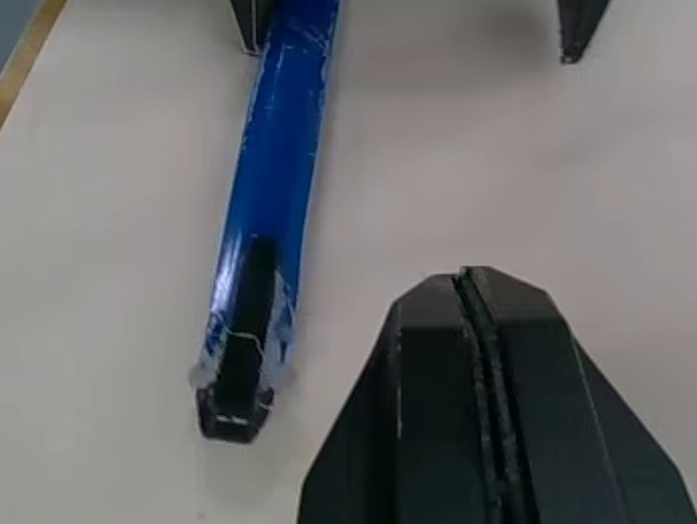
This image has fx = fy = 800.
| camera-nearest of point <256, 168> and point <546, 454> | point <546, 454> |
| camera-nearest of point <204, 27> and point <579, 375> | point <579, 375> |
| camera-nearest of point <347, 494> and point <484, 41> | point <347, 494> |
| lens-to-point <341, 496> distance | 0.065 m |
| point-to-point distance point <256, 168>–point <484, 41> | 0.072 m |
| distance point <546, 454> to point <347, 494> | 0.016 m |
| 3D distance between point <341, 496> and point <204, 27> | 0.141 m |
